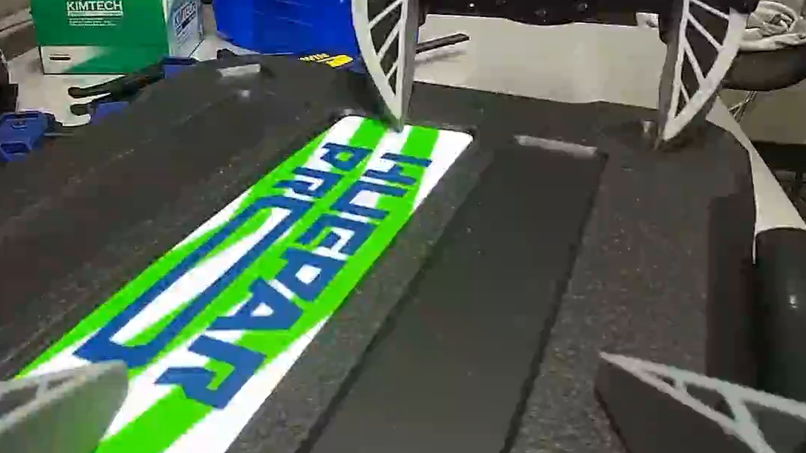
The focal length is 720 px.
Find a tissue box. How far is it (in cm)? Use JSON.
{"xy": [98, 24], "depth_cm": 59.7}
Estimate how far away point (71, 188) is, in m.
0.182
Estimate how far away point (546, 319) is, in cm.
13.7
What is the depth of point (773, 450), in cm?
7.5
